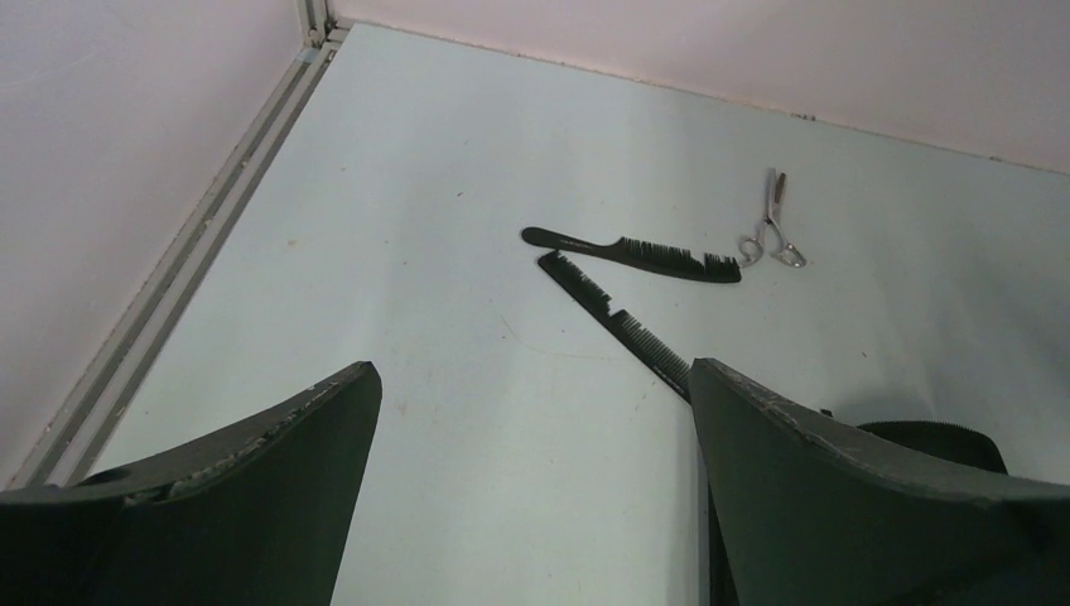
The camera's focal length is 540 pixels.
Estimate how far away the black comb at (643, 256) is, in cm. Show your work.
Real size ≈ 20.6 cm
Edge pixels: (521, 233), (739, 274)
Size in pixels = √((739 − 521)² + (274 − 233)²) = 222 px
Depth = focal length × real size / size in pixels = 540 × 20.6 / 222 = 50.1 cm
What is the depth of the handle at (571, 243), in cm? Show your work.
Real size ≈ 7.4 cm
Edge pixels: (521, 233), (601, 249)
Size in pixels = √((601 − 521)² + (249 − 233)²) = 82 px
Depth = focal length × real size / size in pixels = 540 × 7.4 / 82 = 48.7 cm
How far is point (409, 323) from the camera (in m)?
0.42
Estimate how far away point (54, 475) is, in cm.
35.1
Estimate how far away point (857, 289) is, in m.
0.52
